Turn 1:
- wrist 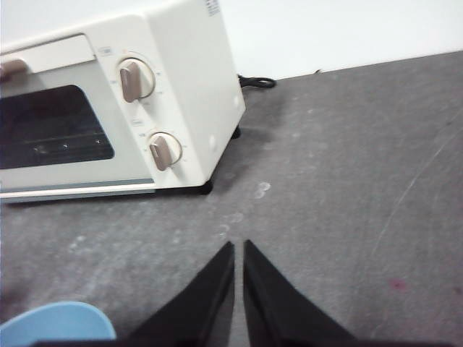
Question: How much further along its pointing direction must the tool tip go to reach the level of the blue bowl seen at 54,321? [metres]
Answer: Roughly 0.065 metres.

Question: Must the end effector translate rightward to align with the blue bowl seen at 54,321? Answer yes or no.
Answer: No.

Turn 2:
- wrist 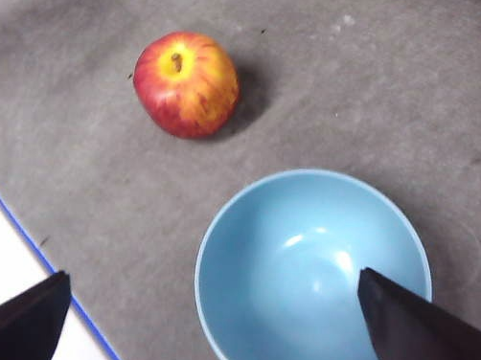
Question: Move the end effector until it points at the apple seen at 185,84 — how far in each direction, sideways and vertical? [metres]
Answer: Translate 0.021 metres left and 0.026 metres up.

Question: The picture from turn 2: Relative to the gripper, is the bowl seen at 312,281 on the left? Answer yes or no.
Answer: No.

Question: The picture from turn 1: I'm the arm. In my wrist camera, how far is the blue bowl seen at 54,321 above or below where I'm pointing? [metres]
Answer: Shift 0.101 metres down to line up.

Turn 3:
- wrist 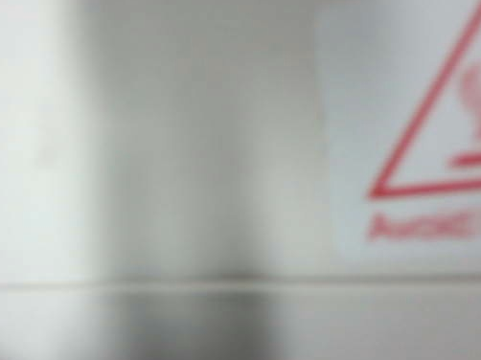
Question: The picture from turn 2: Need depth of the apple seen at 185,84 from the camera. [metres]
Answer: Roughly 0.296 metres from the viewpoint.

